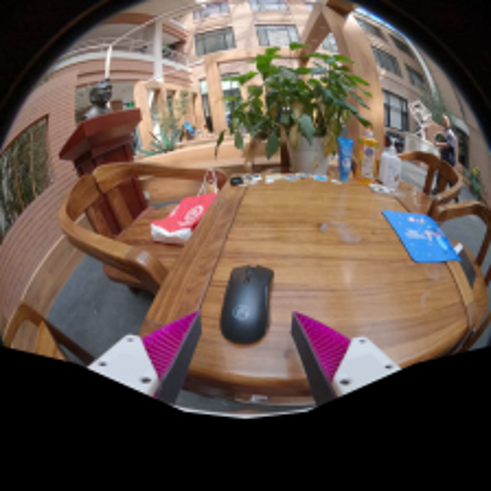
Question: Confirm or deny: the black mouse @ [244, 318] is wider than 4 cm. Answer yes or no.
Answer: yes

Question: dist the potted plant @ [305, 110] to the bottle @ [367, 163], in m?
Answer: 0.521 m

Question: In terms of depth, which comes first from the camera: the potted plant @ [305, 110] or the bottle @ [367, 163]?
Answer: the bottle

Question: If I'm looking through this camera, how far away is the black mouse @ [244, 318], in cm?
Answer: 20.9 cm

